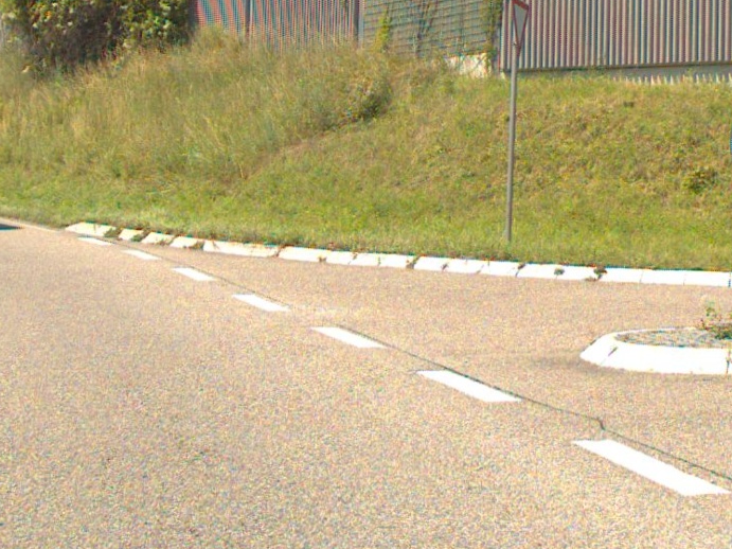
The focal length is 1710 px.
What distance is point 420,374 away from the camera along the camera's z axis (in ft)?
38.6

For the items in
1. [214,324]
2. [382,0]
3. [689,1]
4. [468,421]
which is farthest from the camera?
[382,0]

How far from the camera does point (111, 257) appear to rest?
21.5m

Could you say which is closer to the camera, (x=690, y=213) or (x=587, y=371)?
(x=587, y=371)

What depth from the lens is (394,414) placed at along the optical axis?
32.9 ft

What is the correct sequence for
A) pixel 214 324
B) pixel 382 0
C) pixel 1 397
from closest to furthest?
1. pixel 1 397
2. pixel 214 324
3. pixel 382 0

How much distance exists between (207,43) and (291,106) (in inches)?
264

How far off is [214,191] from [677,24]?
29.3ft

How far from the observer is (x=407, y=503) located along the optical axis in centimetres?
772

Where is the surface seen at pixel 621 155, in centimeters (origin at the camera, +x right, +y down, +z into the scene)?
(409, -182, 2716)

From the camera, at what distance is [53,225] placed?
28.0m

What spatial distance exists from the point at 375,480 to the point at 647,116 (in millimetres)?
20575

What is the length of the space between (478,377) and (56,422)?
3.06 meters

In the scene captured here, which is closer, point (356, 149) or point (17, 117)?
point (356, 149)

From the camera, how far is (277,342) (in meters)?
13.6

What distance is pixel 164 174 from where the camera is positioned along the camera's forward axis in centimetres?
3317

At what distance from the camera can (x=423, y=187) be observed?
27762mm

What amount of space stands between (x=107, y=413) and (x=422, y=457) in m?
2.08

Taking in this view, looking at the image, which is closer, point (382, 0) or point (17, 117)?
point (382, 0)

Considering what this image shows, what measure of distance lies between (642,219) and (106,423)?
1614cm

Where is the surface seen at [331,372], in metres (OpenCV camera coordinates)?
(-0.24, 0.64, 11.91)

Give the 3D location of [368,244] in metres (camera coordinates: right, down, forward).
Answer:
(0.03, -0.37, 22.00)

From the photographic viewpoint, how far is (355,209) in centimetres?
2781
